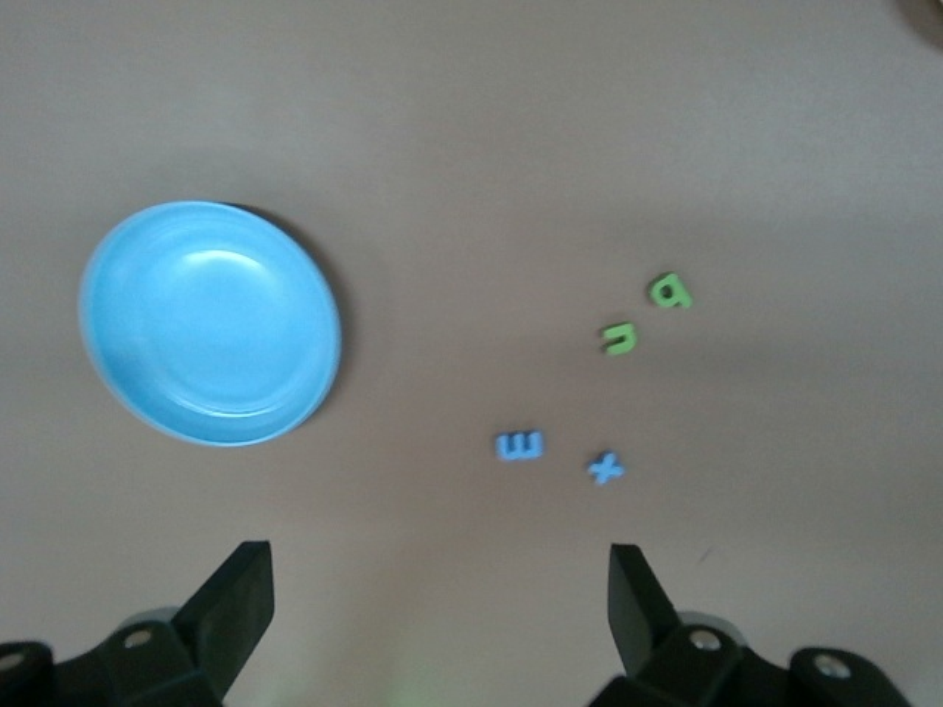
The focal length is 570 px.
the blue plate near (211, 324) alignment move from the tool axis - Left 20.7 cm, then up 6.4 cm
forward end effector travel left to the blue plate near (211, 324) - 30.7 cm
